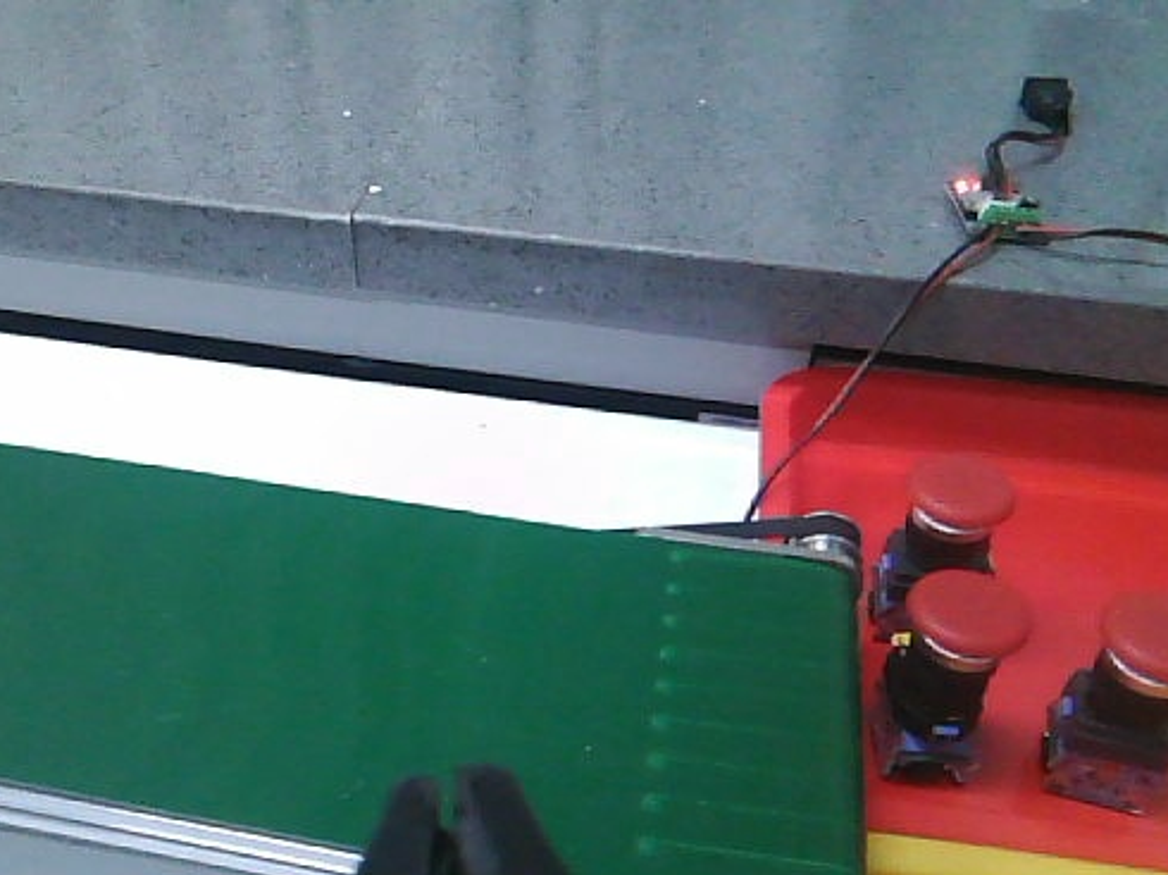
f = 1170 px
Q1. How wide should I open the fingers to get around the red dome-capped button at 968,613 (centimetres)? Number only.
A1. 3.6

